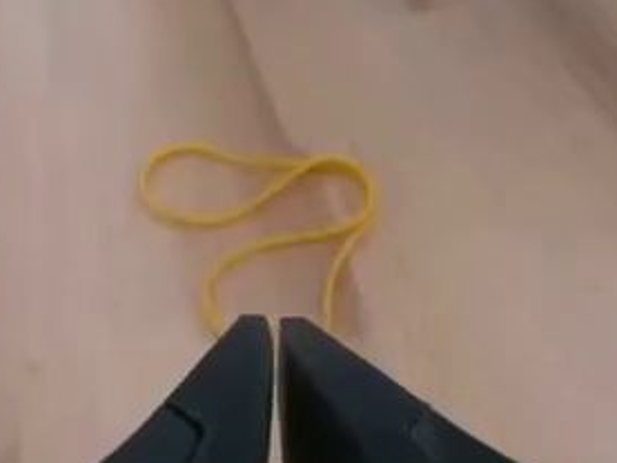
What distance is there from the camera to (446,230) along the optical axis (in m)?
0.22

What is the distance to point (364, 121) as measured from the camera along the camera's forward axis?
252mm

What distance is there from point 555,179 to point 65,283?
0.516 ft

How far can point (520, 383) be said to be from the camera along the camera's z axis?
192mm

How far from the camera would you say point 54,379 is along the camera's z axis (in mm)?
177

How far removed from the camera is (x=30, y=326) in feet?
0.61

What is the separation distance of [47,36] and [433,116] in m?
0.15

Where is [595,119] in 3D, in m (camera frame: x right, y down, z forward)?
(0.099, -0.039, 0.265)

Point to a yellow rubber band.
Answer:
(255, 205)

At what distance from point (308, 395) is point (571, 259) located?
15.9cm

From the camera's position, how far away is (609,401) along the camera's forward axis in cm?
19.2

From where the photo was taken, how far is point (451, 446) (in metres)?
0.07

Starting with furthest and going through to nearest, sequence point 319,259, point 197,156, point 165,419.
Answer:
point 197,156 → point 319,259 → point 165,419

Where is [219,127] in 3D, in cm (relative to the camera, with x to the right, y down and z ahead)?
(-3.1, -3.5, 24.3)

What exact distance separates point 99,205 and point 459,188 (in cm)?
11.3

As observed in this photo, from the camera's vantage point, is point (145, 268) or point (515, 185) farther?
point (515, 185)

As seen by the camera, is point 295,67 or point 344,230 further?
point 295,67

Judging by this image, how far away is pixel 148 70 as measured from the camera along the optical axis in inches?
10.22
